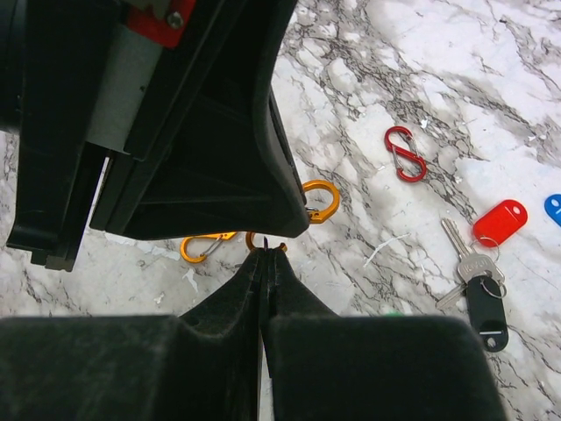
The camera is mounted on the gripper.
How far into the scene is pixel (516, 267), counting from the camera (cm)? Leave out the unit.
24
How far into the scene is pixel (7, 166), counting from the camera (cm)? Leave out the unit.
29
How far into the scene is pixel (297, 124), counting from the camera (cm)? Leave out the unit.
29
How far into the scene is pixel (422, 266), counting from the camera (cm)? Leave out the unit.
24
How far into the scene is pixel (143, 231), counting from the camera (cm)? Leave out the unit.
12
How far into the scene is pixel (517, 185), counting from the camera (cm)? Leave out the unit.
26
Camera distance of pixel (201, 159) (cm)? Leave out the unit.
11
